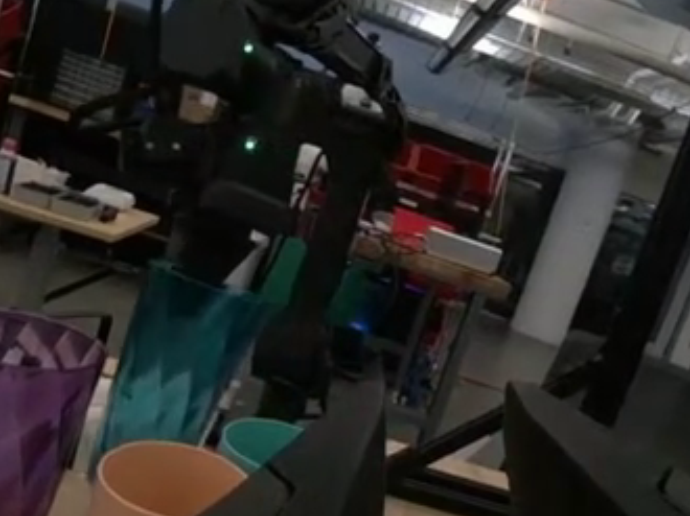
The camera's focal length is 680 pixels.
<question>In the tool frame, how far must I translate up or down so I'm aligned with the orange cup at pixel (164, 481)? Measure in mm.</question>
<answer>Down 155 mm.</answer>
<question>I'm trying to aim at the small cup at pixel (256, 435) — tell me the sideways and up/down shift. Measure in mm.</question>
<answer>Left 99 mm, then down 173 mm.</answer>
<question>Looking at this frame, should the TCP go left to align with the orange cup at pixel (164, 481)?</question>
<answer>Yep.</answer>
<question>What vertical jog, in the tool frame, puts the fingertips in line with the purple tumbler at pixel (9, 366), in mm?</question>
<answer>Down 87 mm.</answer>
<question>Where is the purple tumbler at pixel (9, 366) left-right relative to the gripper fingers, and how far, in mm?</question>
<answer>Left 201 mm.</answer>
